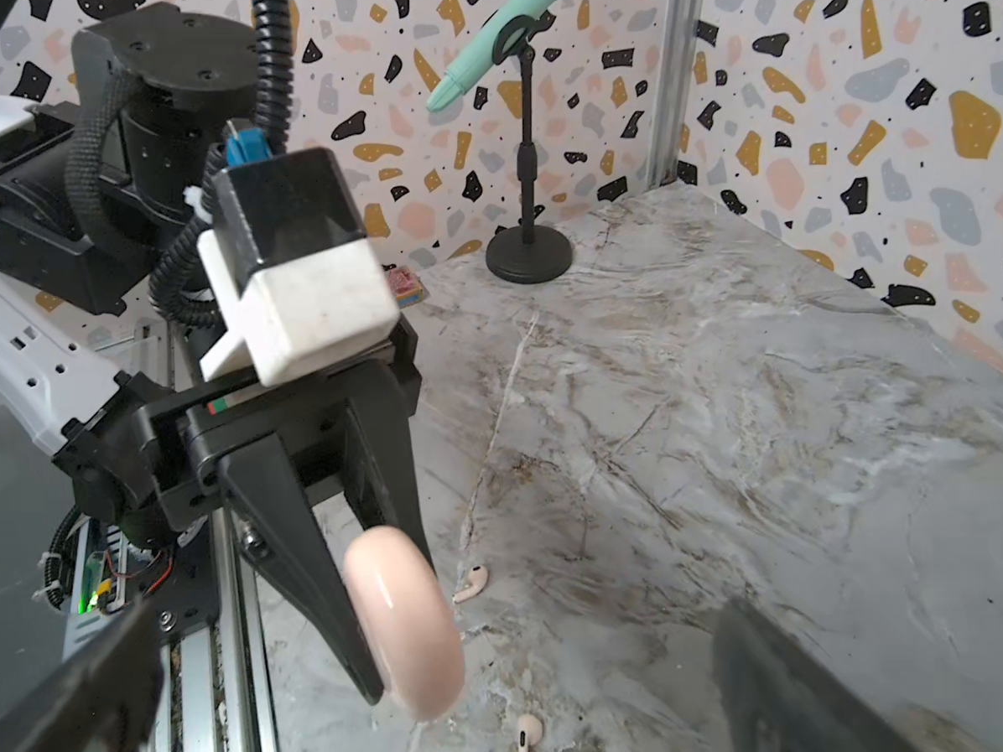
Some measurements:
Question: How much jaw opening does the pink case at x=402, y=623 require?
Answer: about 2.4 centimetres

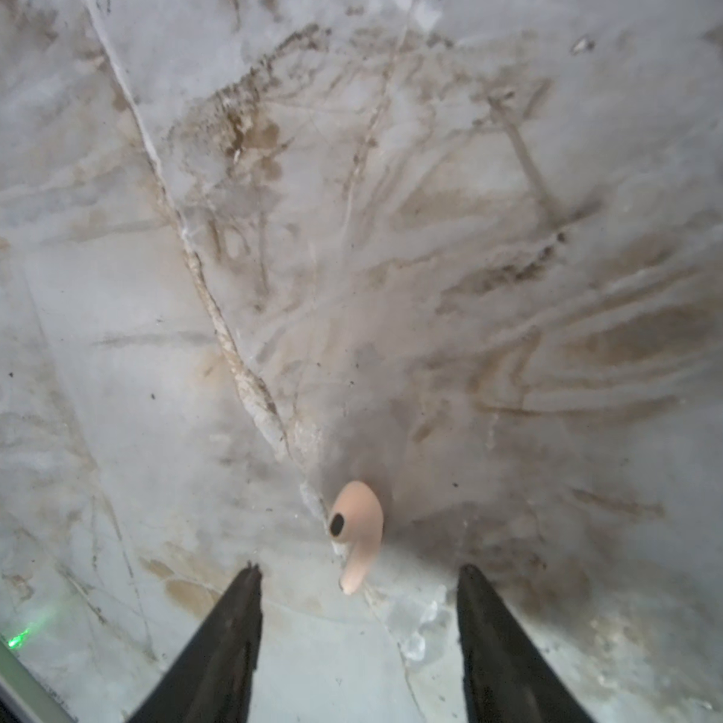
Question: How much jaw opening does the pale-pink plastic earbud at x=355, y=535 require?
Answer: about 1.5 centimetres

